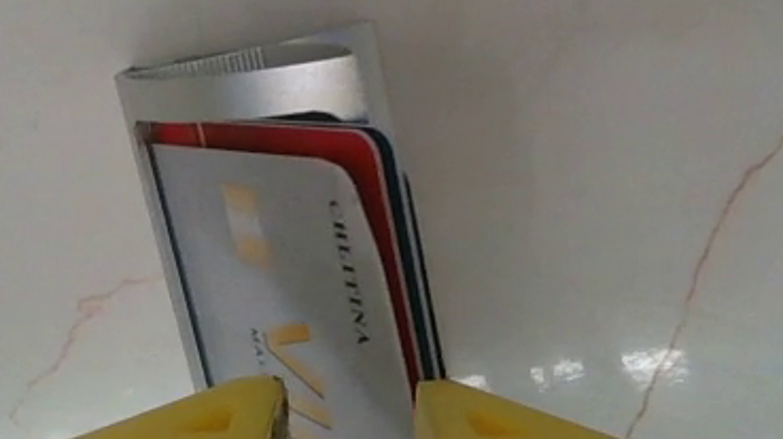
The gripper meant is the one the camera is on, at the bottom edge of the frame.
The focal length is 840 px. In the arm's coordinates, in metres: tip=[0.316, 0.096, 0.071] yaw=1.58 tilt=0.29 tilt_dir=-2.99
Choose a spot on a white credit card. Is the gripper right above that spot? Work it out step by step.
White credit card: pixel (281, 264)
Going straight down, the gripper lands at: (354, 387)
Gap right in the picture ~ -0.010 m
Gap up in the picture ~ 0.012 m
Picture right, in the arm's axes = (cos(yaw), sin(yaw)) = (cos(1.58), sin(1.58)) = (-0.009, 1.000)
Picture up, in the arm's axes = (-sin(yaw), cos(yaw)) = (-1.000, -0.009)
Move = gap right * picture right + gap up * picture up = -0.010 * (-0.009, 1.000) + 0.012 * (-1.000, -0.009) = (-0.012, -0.010) m
Target = tip + move = (0.316, 0.096) + (-0.012, -0.010) = (0.304, 0.086) m
Distance to move = sqrt((-0.012)**2 + (-0.010)**2) = 0.016 m
Lined up (within 0.02 m)? 0.016 < 0.02, so yes
